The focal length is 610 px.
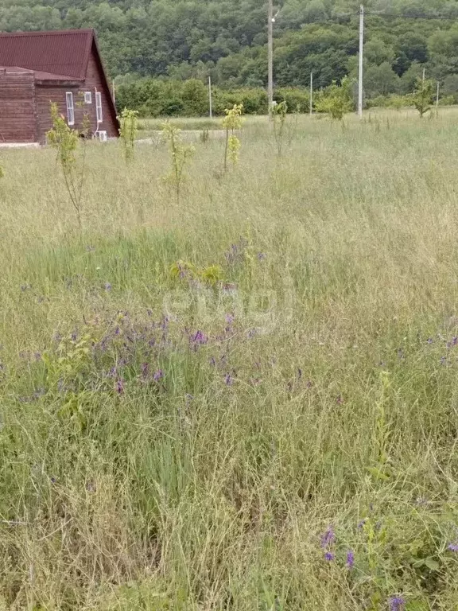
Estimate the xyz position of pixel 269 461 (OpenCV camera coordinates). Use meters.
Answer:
(0.16, 0.61, 2.39)

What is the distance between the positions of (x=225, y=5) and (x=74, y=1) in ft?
63.6

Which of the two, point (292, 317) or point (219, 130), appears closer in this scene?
point (292, 317)

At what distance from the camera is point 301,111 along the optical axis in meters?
57.8

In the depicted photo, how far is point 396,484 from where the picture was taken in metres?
2.27

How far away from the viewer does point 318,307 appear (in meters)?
4.09

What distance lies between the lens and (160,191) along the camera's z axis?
833 cm

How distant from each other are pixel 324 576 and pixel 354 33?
227 feet

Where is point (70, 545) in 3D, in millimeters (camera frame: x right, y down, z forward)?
(-536, 810, 2076)

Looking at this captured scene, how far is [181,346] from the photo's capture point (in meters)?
3.18

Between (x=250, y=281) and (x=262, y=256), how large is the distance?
20.3 inches

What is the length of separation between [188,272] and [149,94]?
172 ft

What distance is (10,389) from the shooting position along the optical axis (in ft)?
9.48

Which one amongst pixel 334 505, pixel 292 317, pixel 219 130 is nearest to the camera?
pixel 334 505

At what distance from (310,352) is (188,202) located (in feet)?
15.1

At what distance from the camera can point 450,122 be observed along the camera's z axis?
2152 cm

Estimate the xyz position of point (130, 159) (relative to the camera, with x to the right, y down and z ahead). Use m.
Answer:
(-1.95, -2.90, 12.20)

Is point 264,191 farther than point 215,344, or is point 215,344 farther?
point 264,191

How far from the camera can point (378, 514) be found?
6.95 ft

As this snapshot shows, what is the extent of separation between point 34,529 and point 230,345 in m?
1.50

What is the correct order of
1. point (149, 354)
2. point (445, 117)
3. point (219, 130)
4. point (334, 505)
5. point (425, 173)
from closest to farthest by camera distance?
point (334, 505), point (149, 354), point (425, 173), point (445, 117), point (219, 130)

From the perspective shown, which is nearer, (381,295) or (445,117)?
(381,295)

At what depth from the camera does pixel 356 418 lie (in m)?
2.65
